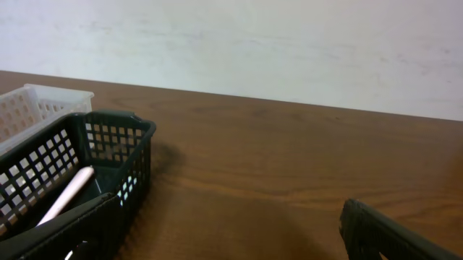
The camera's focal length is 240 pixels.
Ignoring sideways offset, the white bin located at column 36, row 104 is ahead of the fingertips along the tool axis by 28cm.
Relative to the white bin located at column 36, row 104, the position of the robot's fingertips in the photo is lower.
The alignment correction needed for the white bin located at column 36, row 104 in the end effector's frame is 31cm to the left and 5cm down.
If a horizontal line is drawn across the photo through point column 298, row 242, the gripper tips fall above it.
